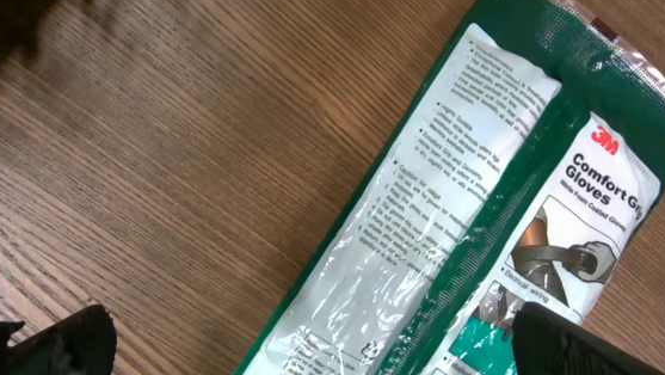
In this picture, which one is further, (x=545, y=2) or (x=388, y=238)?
(x=545, y=2)

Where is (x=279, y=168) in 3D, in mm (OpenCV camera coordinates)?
(-24, -8, 174)

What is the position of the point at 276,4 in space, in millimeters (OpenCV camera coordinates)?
(-26, -84, 176)

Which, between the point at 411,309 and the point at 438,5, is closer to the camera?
the point at 411,309

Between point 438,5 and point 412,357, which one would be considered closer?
point 412,357

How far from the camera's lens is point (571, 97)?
18.8 cm

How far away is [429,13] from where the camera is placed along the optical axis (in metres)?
0.190

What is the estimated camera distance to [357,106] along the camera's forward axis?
182mm

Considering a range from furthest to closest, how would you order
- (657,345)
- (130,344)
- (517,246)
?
(657,345) → (517,246) → (130,344)

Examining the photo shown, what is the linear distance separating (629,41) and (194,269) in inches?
9.81

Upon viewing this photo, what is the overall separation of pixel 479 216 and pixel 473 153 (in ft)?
0.094

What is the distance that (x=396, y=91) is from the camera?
0.609 ft

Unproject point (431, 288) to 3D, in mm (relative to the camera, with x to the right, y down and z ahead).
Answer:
(44, 45, 173)

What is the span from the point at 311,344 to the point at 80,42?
0.160 m

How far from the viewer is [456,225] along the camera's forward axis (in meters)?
0.176

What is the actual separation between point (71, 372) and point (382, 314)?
121mm

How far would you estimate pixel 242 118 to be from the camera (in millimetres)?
172

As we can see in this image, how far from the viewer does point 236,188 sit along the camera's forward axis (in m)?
0.171

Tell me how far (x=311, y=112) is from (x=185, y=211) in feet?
0.234

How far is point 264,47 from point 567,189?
155 mm

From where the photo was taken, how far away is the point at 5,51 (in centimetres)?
15.4

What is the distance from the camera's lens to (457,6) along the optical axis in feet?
0.632

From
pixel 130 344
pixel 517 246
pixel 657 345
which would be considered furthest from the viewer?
pixel 657 345
